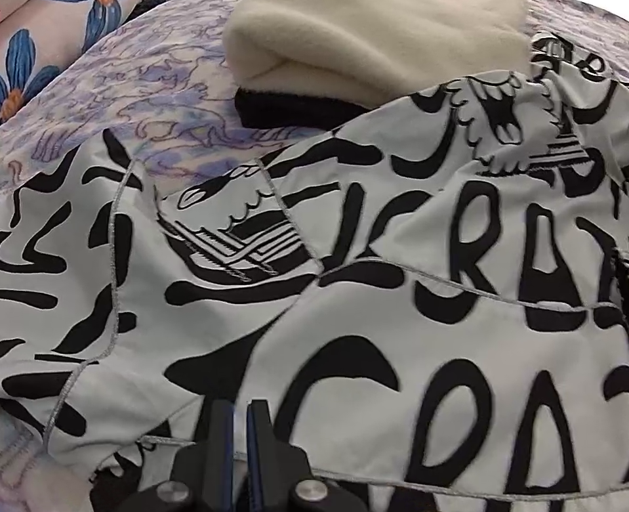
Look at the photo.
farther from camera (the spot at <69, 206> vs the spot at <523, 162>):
the spot at <523, 162>
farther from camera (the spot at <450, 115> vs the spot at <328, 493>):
the spot at <450, 115>
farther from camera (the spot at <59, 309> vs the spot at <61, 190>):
the spot at <61, 190>
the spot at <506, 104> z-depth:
254 millimeters
